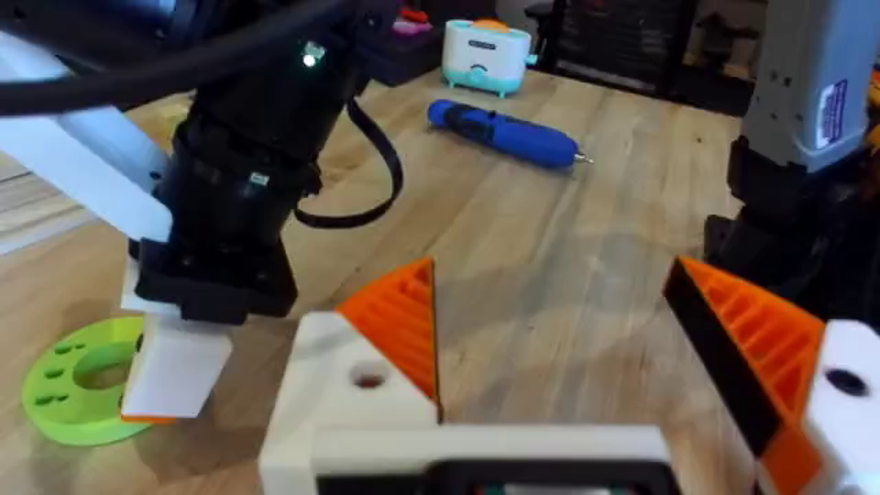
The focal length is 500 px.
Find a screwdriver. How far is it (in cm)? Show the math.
Location: (509, 132)
Edge pixels: (500, 152), (512, 117)
Size in pixels = sqrt((512 - 500)^2 + (152 - 117)^2) = 37 px
True size: about 4.5 cm
Distance from the camera = focal length * true size / size in pixels = 500 * 4.5 / 37 = 60.8 cm
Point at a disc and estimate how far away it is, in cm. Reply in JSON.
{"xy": [76, 400], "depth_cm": 28.8}
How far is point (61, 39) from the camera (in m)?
0.18
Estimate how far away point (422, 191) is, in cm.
55.0
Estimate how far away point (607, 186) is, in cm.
60.2
